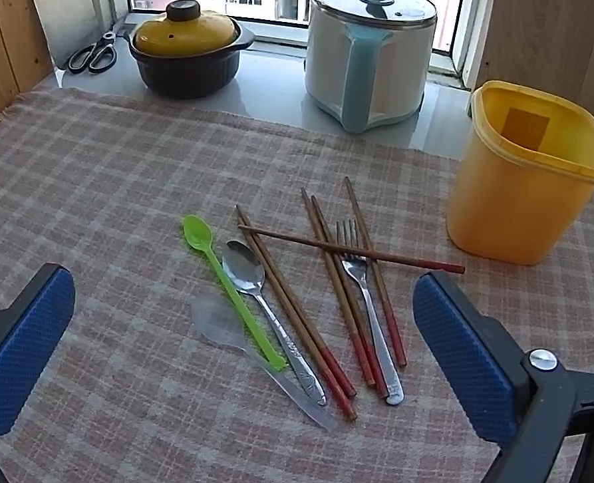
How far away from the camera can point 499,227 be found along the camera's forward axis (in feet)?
1.153

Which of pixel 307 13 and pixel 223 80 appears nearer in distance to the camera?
pixel 223 80

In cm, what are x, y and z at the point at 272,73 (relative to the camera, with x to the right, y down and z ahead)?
(-3.5, -25.7, 59.3)

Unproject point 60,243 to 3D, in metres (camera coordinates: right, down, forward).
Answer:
(-0.235, 0.011, 0.365)

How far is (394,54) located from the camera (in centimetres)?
42.6

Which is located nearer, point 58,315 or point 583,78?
point 58,315

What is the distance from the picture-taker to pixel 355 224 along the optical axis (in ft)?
1.353

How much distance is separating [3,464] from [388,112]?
0.553 metres

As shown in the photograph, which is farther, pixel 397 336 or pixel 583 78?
pixel 583 78

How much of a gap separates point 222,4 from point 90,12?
0.257m

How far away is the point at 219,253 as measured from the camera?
14.95 inches

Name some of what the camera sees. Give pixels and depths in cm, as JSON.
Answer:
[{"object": "empty yellow tub", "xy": [525, 180], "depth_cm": 29.9}, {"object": "checked cloth", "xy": [79, 200], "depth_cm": 40.3}, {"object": "metal fork", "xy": [378, 328], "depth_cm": 33.9}, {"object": "teal handle", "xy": [368, 54], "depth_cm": 39.7}, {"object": "yellow lid", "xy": [187, 33], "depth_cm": 47.3}, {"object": "green plastic spoon", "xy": [232, 293], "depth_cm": 34.8}]

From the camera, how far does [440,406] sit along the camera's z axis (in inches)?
11.80

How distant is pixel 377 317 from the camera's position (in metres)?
0.349

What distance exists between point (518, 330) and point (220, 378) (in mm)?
267

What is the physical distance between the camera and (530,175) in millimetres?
293

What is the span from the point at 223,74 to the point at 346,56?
0.187 meters

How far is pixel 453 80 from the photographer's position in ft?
2.014
